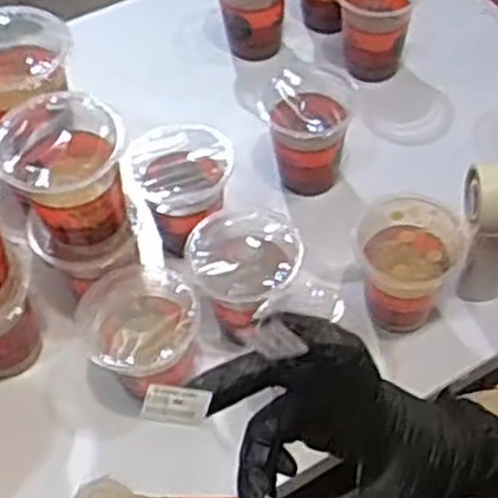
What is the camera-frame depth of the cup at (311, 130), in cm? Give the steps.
Opposite edges: (304, 66), (304, 196)
Actual span across the view ~ 12.3 cm
Apparent span = 196 - 66 = 130 px
Focal length ~ 820 px
Depth = focal length * actual span / apparent span = 820 * 12.3 / 130 = 77.6 cm
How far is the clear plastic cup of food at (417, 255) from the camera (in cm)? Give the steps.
Opposite edges: (409, 195), (409, 332)
Actual span across the view ~ 11.8 cm
Apparent span = 332 - 195 = 137 px
Depth = focal length * actual span / apparent span = 820 * 11.8 / 137 = 70.6 cm
